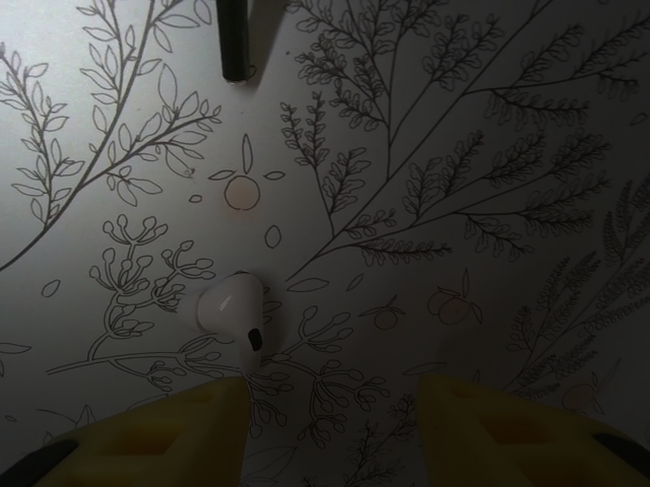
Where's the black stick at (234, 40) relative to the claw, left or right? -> Left
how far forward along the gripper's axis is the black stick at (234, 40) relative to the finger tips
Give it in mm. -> 21 mm
